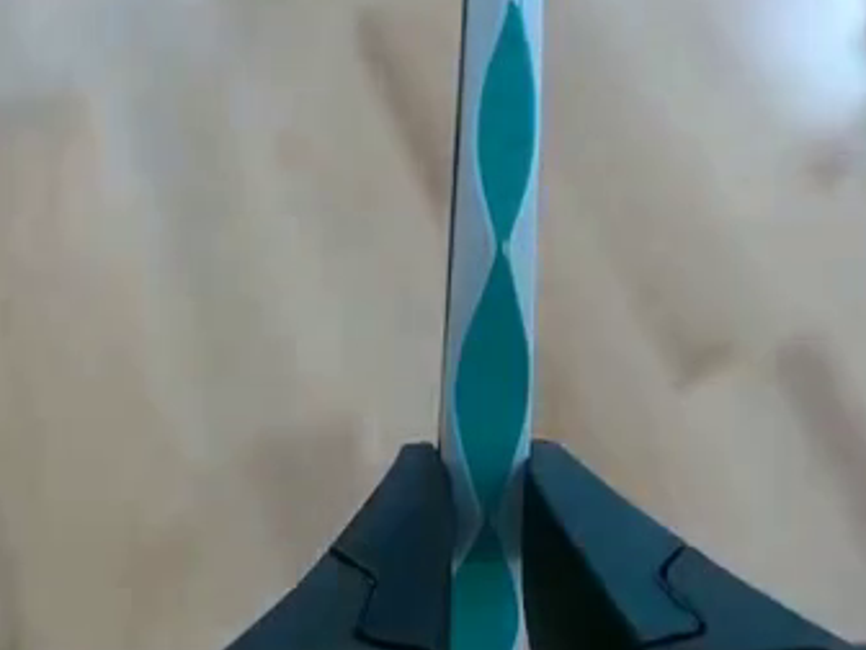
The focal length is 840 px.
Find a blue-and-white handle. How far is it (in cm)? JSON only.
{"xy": [498, 135], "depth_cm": 9.8}
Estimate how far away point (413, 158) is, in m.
0.247
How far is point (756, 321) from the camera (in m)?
0.231
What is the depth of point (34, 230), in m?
0.228
